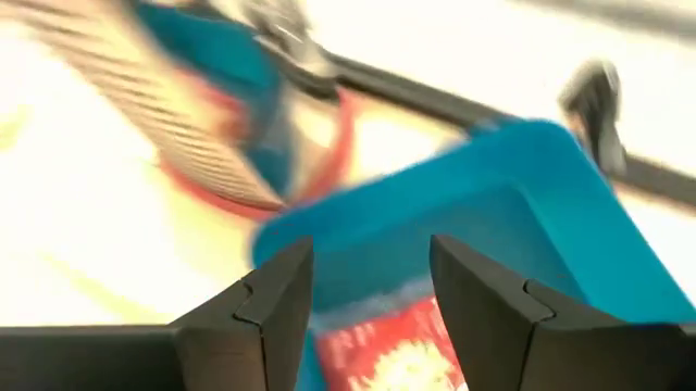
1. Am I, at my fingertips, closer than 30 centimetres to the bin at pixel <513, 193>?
Yes
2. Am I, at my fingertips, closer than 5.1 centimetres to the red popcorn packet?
No
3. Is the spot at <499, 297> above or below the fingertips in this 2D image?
Below
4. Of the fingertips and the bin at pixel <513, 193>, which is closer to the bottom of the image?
The fingertips
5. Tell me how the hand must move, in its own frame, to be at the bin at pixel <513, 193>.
10.5 centimetres to the right; 3.1 centimetres down; 13.4 centimetres forward
